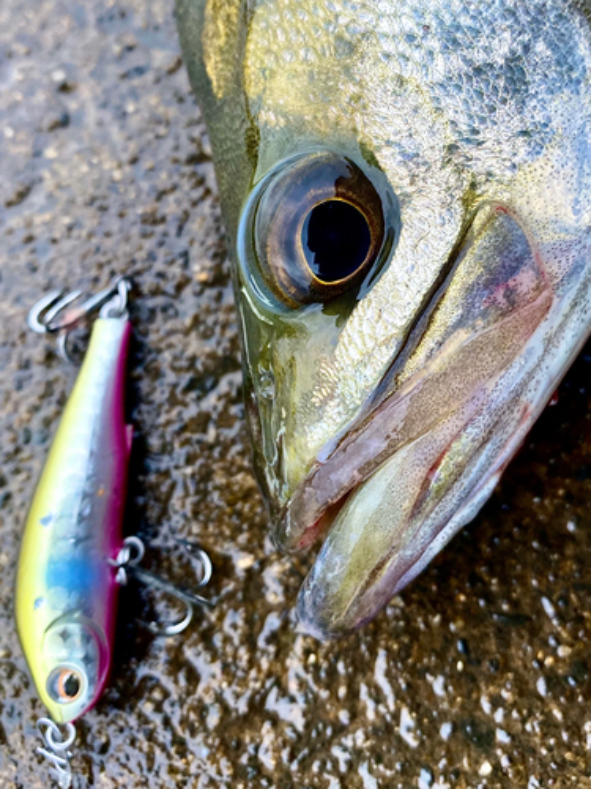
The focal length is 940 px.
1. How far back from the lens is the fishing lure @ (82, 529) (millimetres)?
157 mm
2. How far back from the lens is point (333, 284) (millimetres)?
121 mm
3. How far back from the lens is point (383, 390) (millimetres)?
121 mm
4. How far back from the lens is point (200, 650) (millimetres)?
166 mm
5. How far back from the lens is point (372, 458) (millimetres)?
122 mm
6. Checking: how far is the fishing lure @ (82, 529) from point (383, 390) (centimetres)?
6.4 cm
